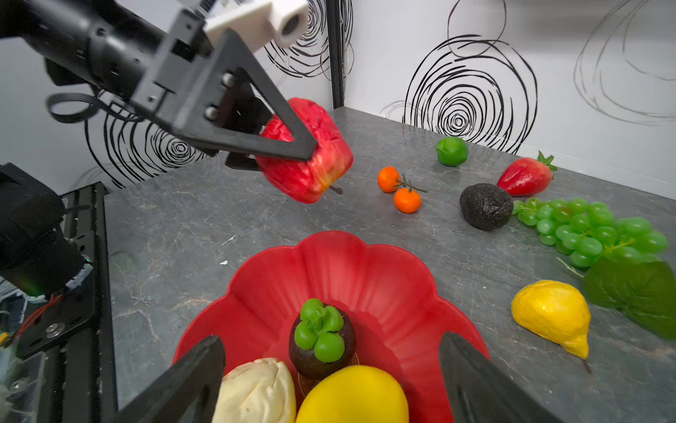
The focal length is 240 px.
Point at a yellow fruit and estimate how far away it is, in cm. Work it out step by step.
Pixel: (550, 309)
Endpoints: (544, 338), (573, 286)
Span in pixels = √((573 - 544)² + (338 - 286)²) = 60 px
Actual span ≈ 5.1 cm
Distance = focal length × actual span / span in pixels = 240 × 5.1 / 60 = 20.4 cm
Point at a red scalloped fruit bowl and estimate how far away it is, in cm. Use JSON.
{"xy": [374, 281], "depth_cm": 27.3}
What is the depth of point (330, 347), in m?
0.19
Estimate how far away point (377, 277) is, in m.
0.27
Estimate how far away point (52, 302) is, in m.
0.29
